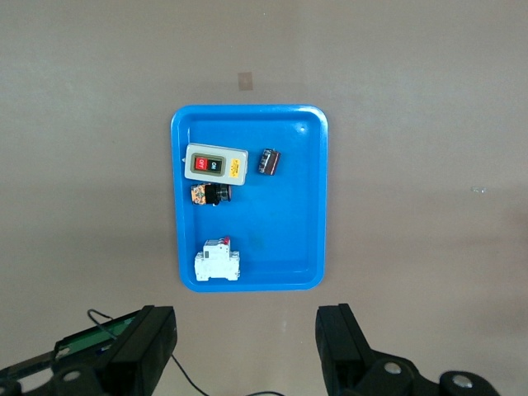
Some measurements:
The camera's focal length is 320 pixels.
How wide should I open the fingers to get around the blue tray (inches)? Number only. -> 10.3
